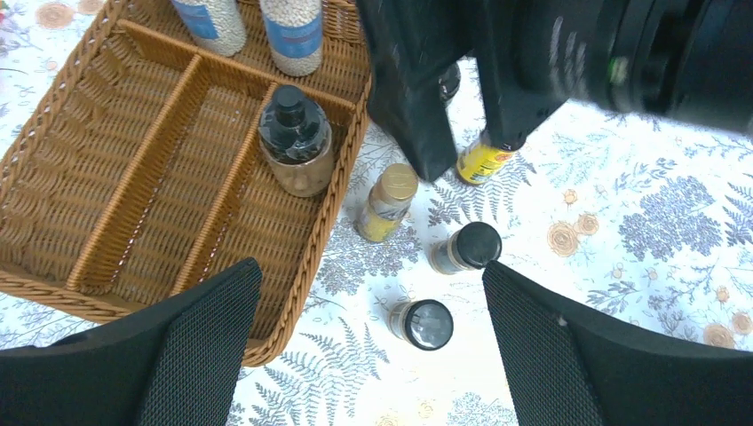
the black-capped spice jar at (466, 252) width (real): 4cm
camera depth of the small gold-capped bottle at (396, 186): 28cm
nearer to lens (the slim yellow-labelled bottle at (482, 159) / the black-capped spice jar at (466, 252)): The black-capped spice jar
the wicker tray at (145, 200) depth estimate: 38cm
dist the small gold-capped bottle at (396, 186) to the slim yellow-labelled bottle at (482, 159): 15cm
